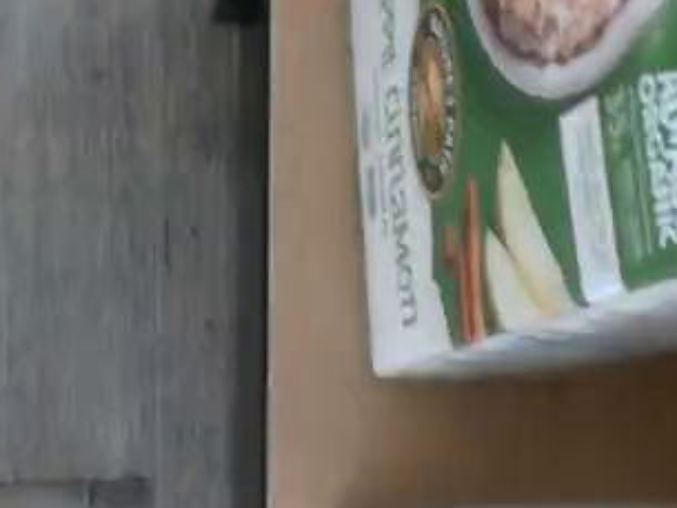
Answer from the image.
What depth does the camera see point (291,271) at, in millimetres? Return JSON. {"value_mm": 408}
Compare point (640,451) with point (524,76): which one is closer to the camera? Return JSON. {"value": "point (524,76)"}
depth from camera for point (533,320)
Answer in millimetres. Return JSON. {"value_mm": 284}
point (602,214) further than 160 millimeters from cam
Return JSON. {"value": true}
